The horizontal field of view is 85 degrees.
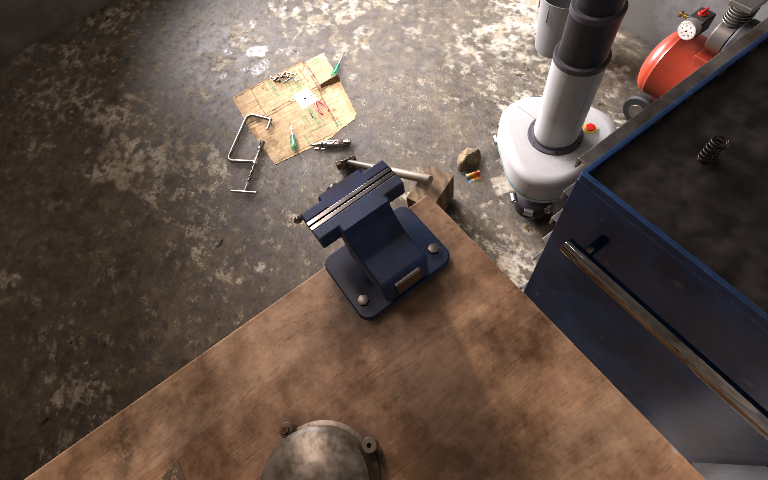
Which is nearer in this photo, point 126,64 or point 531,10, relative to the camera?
point 531,10

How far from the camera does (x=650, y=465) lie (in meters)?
0.499

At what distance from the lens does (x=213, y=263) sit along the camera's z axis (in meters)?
1.739

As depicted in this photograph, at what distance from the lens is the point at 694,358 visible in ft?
1.738

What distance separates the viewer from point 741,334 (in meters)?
0.514

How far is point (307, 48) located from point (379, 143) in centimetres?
80.4

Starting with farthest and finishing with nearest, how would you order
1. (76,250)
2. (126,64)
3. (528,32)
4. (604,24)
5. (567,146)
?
(126,64) > (528,32) > (76,250) > (567,146) > (604,24)

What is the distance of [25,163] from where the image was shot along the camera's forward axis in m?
2.166

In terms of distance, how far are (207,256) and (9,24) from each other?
2178 mm

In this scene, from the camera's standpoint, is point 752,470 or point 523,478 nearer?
point 523,478

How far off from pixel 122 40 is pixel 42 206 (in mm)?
1172

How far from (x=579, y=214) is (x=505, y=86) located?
4.896 feet

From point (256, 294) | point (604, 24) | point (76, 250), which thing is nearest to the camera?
point (604, 24)

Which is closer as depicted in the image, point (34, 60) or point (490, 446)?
point (490, 446)

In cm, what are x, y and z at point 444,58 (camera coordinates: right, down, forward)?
(30.3, -90.9, 208.5)

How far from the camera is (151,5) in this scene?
265.7 centimetres

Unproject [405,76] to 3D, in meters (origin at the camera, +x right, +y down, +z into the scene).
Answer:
(0.107, -0.811, 2.067)

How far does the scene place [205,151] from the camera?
2.028 metres

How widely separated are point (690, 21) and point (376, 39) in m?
1.385

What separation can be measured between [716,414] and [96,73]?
3080 millimetres

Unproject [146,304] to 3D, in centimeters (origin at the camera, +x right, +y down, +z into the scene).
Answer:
(-96.7, 26.3, 169.6)

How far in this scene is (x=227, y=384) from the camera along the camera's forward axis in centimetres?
61.3

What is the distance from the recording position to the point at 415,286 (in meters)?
0.627
